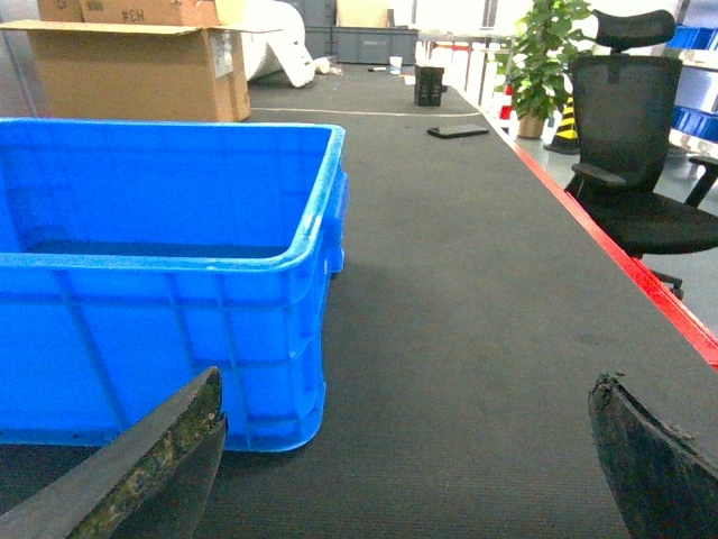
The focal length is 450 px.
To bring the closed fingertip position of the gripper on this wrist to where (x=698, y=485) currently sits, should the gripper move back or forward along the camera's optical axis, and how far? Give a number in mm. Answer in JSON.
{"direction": "back", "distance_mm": 31}

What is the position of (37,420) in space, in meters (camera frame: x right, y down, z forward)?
(-0.236, 0.102, 0.321)

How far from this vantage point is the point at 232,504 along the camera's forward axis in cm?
30.5

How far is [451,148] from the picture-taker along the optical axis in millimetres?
1075

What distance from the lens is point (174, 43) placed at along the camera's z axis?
1.029m

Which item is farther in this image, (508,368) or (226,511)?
(508,368)

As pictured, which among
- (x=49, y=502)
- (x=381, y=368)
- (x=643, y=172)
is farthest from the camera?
(x=643, y=172)

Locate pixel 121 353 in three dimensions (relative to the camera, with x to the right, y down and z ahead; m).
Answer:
(-0.155, 0.047, 0.283)

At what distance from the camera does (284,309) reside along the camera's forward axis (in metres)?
0.269

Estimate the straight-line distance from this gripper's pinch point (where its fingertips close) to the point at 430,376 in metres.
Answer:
0.319

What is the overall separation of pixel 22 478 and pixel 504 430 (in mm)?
350

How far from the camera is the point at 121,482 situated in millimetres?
67

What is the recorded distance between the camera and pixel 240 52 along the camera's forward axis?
1.233 m

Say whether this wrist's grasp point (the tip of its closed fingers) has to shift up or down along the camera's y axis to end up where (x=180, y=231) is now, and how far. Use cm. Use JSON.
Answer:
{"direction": "up", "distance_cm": 8.2}

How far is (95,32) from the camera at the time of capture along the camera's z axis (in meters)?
0.977

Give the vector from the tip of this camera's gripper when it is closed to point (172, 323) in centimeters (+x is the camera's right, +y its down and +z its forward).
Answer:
(-12.6, 0.4, 16.8)

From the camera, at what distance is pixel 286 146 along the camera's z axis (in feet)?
1.692

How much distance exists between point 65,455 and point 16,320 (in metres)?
0.118

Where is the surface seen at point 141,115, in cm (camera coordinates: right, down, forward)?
(-56.4, -40.8, 112.2)

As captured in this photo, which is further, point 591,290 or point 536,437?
point 591,290

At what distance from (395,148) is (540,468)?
860 millimetres

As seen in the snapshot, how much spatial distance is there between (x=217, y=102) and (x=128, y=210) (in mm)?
642

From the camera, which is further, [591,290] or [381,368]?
[591,290]

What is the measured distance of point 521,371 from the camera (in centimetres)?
41.8

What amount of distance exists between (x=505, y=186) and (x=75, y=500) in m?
0.894

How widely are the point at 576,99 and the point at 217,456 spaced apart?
1945mm

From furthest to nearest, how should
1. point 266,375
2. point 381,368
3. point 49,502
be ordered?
point 381,368, point 266,375, point 49,502
